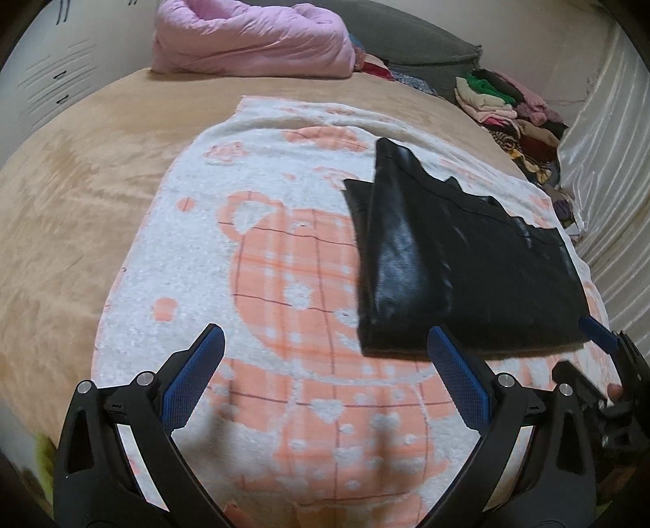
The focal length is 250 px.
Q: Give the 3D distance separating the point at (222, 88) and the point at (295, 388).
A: Approximately 0.745m.
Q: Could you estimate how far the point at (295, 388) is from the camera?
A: 0.155m or so.
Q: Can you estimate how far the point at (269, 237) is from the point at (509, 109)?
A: Somewhere around 1.872m.
